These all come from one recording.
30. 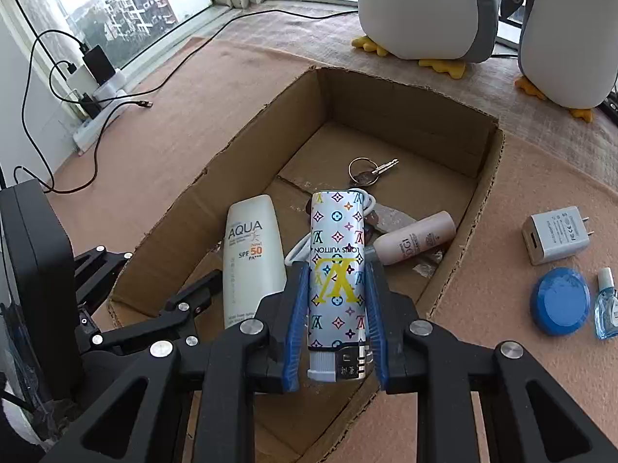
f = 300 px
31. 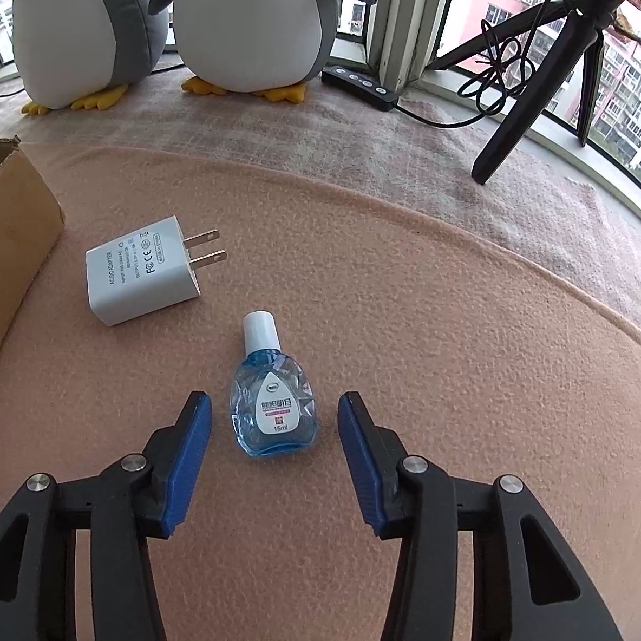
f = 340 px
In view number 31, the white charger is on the left.
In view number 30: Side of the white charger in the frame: right.
